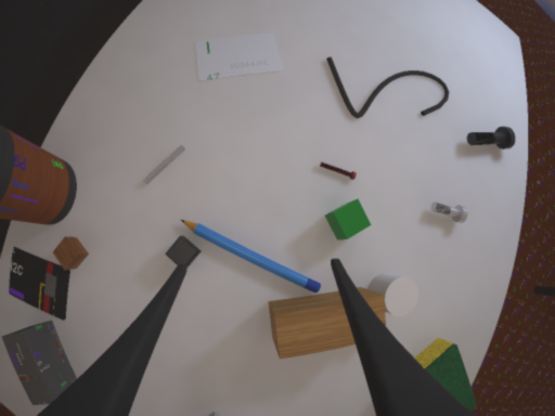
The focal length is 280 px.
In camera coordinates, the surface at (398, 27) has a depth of 30 centimetres.
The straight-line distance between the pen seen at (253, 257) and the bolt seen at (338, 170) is 11 centimetres.
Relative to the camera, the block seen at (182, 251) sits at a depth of 22 centimetres.
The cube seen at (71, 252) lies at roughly 20 centimetres from the camera.
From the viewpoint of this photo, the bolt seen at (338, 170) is 26 centimetres away.
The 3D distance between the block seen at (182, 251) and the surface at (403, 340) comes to 23 centimetres.
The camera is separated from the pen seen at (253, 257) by 23 centimetres.
